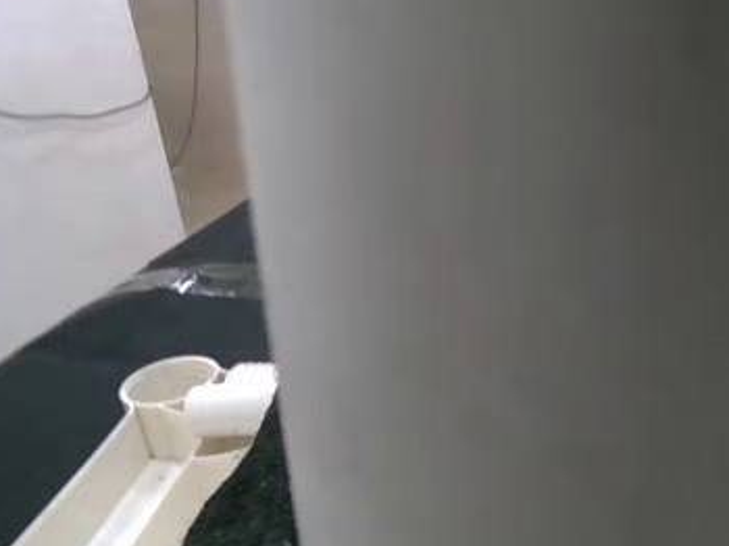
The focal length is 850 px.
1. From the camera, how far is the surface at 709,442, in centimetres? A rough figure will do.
Roughly 5 centimetres
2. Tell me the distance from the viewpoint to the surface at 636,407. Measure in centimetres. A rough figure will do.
Roughly 5 centimetres
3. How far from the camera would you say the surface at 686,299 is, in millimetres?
Roughly 47 millimetres
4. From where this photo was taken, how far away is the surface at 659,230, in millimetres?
Roughly 46 millimetres
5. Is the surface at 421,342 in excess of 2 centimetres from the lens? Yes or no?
Yes
